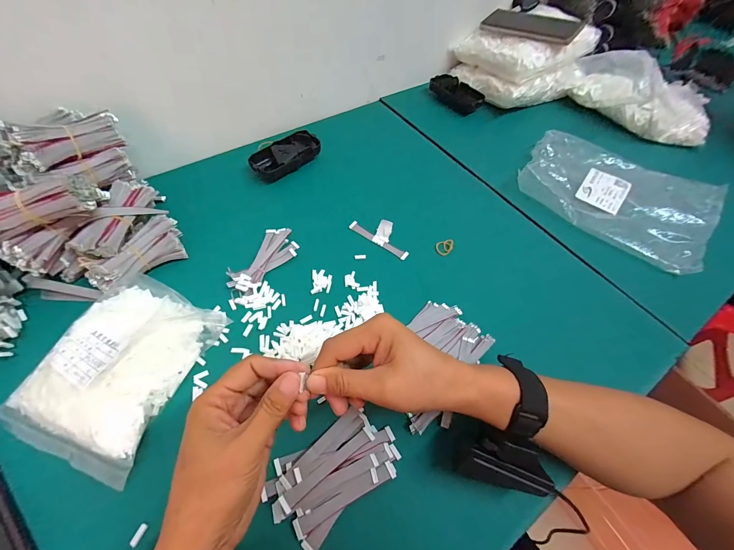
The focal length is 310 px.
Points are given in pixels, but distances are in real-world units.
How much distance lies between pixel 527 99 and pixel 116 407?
2.448 ft

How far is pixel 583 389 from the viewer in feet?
0.87

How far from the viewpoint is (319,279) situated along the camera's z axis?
0.38 metres

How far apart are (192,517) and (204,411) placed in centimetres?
5.8

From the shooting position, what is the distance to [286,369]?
0.23 m

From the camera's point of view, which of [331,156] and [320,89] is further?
[320,89]

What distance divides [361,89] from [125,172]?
16.59 inches

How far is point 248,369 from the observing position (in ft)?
0.75

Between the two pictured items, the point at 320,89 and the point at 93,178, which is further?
the point at 320,89

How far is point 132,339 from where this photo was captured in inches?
11.07

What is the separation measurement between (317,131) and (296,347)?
407mm

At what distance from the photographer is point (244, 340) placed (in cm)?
33.6

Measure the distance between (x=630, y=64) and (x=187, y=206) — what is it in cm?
73.5

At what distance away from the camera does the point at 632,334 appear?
40.5cm

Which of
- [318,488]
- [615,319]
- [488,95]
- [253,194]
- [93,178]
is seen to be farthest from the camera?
[488,95]

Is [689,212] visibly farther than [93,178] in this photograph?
Yes

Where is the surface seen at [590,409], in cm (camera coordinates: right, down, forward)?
(18.0, 10.9, 25.4)

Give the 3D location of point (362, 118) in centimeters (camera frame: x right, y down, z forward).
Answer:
(-0.9, -28.8, 57.7)

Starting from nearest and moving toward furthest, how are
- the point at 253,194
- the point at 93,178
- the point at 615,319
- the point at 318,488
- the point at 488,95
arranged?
the point at 318,488 → the point at 93,178 → the point at 615,319 → the point at 253,194 → the point at 488,95

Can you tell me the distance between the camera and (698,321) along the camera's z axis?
424 mm

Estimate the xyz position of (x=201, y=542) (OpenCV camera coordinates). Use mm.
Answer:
(-93, 150, 177)

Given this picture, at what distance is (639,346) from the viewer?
1.333ft

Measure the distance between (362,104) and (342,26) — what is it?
124mm
